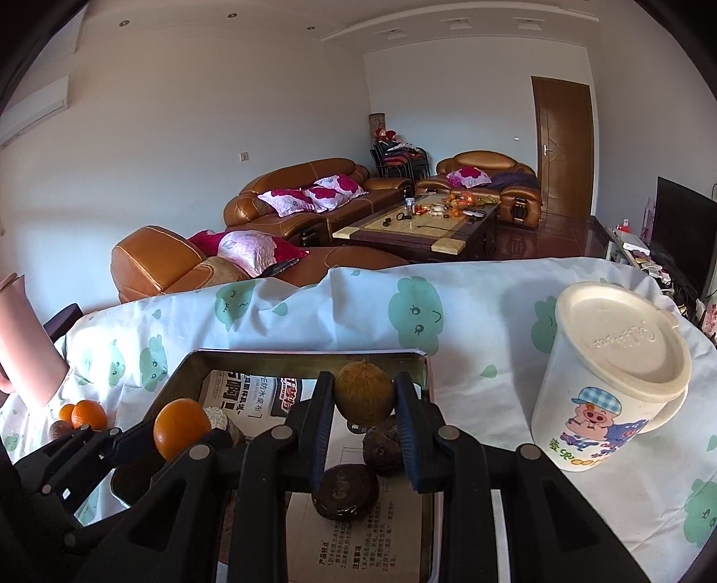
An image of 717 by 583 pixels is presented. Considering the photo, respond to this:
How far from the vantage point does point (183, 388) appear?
193 mm

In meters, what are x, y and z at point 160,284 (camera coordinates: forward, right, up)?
(0.913, -0.832, 0.103)

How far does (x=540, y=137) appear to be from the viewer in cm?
269.4

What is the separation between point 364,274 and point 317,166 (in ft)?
10.334

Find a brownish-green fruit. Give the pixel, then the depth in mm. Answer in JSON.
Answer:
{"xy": [364, 395], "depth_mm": 109}

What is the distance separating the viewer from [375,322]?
219 mm

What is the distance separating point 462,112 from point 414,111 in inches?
29.41

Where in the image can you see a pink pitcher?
(23, 341)

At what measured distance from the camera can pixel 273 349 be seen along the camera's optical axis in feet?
0.717

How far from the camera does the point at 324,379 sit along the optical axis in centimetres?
11.2

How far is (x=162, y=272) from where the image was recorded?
36.99 inches

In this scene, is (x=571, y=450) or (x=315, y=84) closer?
(x=571, y=450)

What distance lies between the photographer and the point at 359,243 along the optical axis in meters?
1.531

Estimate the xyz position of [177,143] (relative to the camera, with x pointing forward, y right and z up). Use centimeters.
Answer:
(170.5, -163.6, 147.4)

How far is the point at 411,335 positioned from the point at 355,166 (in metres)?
3.706

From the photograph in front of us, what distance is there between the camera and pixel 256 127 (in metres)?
2.321

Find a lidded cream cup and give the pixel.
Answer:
[614,381]

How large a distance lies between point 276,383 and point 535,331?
0.723 ft

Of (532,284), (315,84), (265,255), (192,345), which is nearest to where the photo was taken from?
(532,284)

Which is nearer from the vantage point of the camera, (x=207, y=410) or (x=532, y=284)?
(x=207, y=410)
